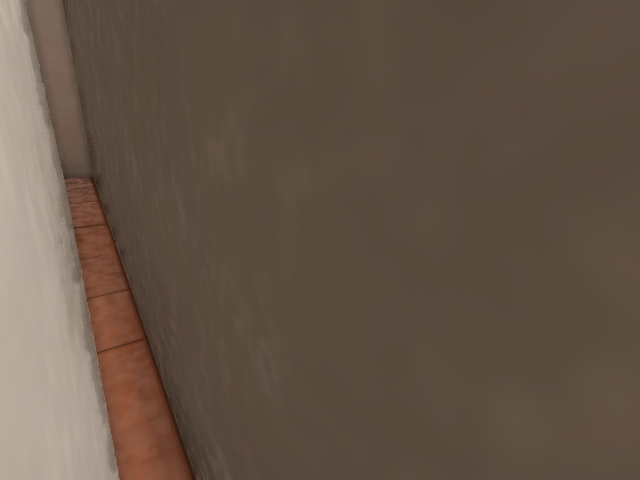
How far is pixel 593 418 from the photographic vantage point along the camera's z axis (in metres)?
0.124

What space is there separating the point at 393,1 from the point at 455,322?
0.508 feet

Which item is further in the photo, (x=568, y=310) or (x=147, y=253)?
(x=147, y=253)

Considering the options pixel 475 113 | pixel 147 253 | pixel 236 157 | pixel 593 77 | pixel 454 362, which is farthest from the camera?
pixel 147 253

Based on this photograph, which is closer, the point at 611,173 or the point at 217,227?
the point at 611,173

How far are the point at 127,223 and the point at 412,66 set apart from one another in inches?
50.73

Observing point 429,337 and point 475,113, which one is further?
point 429,337

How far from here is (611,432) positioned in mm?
120

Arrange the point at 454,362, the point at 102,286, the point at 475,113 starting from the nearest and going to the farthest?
1. the point at 475,113
2. the point at 454,362
3. the point at 102,286

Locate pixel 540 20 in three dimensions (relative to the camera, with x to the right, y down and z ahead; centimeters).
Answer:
(7.4, -7.4, 11.6)

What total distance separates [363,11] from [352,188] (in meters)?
0.092

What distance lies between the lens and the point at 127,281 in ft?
5.081

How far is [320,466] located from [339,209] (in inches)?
9.44

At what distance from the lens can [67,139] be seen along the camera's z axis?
2.250 m

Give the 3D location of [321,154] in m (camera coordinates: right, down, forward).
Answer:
(0.001, -0.057, 0.228)

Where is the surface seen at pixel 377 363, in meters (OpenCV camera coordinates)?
(0.036, 0.078, 0.218)

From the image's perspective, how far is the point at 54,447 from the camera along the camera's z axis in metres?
0.187

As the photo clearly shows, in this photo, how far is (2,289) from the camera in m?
0.149

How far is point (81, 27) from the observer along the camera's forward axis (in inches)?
53.03

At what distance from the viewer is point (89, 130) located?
6.492ft

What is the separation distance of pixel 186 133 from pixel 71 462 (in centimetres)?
37.5

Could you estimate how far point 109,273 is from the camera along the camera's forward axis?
1.577m

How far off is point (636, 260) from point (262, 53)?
26.3 cm
